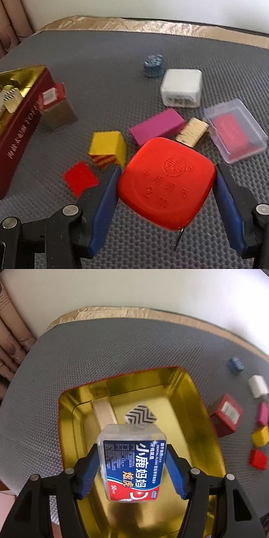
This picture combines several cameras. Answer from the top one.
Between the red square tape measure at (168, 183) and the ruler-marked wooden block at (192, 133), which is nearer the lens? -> It's the red square tape measure.
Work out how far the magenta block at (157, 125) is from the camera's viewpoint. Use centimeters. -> Roughly 24.7 centimeters from the viewpoint.
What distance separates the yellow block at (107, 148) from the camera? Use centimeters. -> 21.5 centimeters.
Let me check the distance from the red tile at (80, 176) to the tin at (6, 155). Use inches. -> Roughly 4.8 inches in a straight line.
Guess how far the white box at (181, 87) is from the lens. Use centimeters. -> Roughly 27.1 centimeters.
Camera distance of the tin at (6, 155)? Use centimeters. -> It's about 22.4 centimeters away.
